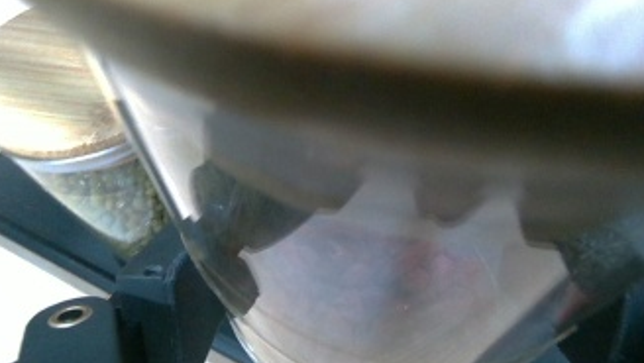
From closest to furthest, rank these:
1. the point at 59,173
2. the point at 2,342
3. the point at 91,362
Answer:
1. the point at 91,362
2. the point at 59,173
3. the point at 2,342

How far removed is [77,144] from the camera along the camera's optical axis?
0.366ft

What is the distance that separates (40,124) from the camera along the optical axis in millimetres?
115

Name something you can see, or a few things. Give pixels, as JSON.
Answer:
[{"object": "jar", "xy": [385, 283]}]

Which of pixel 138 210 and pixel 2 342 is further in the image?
pixel 2 342

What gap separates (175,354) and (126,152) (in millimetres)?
68

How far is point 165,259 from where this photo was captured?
7.3cm

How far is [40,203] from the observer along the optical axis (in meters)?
0.20

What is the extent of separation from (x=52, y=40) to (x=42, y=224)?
0.10m

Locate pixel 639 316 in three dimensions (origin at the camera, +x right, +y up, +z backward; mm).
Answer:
(51, -22, -66)

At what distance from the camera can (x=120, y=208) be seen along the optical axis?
13.8cm

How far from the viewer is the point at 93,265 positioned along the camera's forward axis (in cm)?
18.4

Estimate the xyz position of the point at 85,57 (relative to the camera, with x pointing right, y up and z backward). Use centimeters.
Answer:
(-6.8, 3.6, -12.6)

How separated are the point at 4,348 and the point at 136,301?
0.16 metres

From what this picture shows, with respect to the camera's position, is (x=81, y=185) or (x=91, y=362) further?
(x=81, y=185)

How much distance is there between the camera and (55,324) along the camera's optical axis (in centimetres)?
6.2

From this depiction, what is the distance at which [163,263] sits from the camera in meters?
0.07
